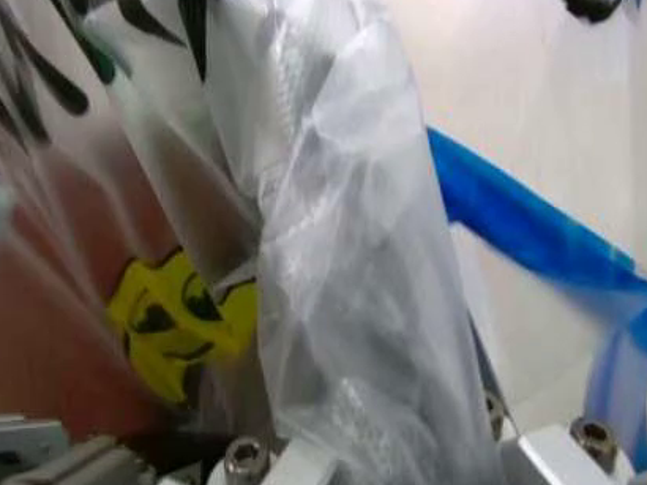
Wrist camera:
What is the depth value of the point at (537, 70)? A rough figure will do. 43 cm
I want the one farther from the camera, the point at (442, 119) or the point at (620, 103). the point at (442, 119)
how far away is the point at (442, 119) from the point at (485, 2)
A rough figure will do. 8 cm
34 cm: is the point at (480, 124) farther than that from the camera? yes
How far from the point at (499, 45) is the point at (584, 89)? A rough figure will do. 7 cm
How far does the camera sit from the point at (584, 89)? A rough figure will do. 41 cm
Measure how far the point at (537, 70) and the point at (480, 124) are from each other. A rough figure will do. 6 cm
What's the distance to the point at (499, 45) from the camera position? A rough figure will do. 44 cm
